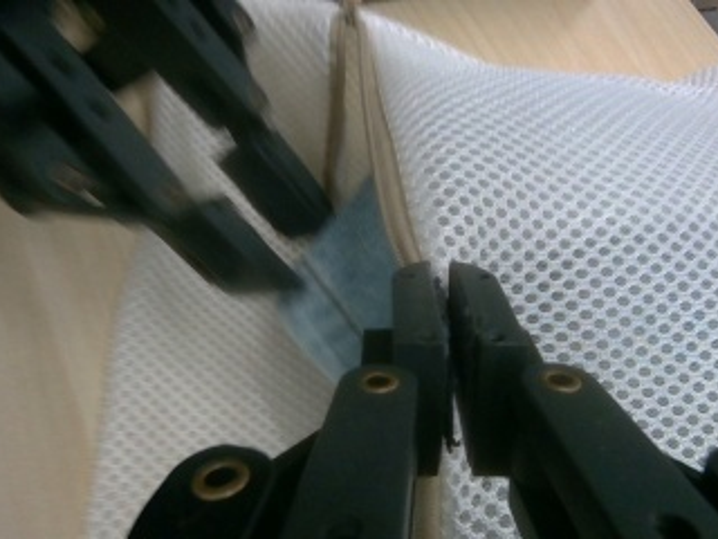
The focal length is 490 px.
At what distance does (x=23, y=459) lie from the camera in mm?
160

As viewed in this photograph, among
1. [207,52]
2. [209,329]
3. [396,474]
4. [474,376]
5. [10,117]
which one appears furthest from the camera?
[209,329]

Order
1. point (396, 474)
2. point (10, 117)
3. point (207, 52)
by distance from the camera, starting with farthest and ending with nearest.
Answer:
point (207, 52) → point (10, 117) → point (396, 474)

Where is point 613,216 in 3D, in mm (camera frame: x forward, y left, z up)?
(117, -64, 13)

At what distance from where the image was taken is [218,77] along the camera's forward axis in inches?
5.70

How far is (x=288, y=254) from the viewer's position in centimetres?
17.8

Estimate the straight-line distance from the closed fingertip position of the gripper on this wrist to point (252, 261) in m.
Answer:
0.058

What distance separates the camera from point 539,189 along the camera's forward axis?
0.118 meters

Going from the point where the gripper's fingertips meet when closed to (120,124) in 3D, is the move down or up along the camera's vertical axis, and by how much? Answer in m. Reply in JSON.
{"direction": "up", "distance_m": 0.040}

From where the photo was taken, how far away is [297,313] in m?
0.157

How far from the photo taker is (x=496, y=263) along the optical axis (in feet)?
0.355

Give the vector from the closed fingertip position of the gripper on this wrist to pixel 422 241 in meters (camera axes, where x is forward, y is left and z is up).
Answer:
(-0.006, 0.003, 0.013)

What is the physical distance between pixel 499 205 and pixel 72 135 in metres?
0.099

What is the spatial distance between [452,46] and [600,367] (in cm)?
22.9

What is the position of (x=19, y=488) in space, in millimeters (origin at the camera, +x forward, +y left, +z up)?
(157, 104, -67)

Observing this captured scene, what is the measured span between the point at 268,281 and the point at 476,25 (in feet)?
0.743

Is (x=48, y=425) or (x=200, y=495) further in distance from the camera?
(x=48, y=425)

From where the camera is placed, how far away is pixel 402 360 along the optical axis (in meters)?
0.075

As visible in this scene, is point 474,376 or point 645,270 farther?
point 645,270

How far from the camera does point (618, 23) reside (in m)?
0.324

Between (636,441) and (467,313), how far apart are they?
3.2 cm

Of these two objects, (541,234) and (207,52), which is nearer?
(541,234)

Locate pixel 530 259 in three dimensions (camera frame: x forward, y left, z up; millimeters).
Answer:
(110, -40, 2)

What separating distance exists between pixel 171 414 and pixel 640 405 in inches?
5.71

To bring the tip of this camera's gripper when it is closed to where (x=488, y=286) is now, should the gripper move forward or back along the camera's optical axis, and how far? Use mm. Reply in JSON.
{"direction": "back", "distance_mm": 24}

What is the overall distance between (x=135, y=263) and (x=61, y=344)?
3.6cm

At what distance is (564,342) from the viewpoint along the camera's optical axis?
0.105m
